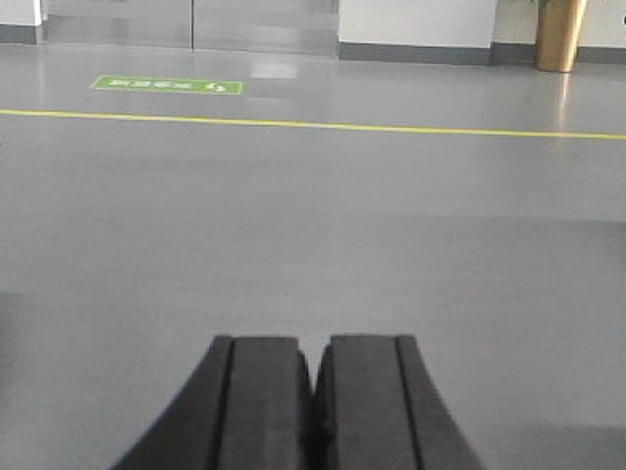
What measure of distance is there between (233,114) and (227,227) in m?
1.173

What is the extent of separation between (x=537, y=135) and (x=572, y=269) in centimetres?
126.6

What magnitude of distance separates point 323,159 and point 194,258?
0.917m

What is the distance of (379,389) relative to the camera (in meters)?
0.105

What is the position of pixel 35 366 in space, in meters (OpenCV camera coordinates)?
(-0.573, 0.271, 1.677)

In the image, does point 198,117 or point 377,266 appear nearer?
point 377,266

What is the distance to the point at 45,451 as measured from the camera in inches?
57.21

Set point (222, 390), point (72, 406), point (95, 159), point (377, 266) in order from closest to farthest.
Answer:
1. point (222, 390)
2. point (72, 406)
3. point (377, 266)
4. point (95, 159)

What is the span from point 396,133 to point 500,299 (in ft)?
4.483

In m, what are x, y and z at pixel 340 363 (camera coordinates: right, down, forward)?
(0.004, 0.017, 0.109)

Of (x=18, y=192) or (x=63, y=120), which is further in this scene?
(x=63, y=120)

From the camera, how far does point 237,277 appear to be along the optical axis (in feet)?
6.751

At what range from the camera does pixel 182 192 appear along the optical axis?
8.393ft

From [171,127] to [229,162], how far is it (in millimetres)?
458

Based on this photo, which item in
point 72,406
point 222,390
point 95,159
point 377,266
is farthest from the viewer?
point 95,159

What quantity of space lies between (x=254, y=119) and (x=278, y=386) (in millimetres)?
3293

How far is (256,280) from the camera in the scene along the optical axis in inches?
80.52

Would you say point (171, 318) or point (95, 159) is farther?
point (95, 159)

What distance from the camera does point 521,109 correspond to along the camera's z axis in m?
3.722

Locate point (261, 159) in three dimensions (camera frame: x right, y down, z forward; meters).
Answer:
(-0.186, -0.276, 2.876)

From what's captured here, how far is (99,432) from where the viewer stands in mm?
1504

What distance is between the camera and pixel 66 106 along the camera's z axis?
11.008 ft

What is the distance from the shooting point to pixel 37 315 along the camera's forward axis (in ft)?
6.079
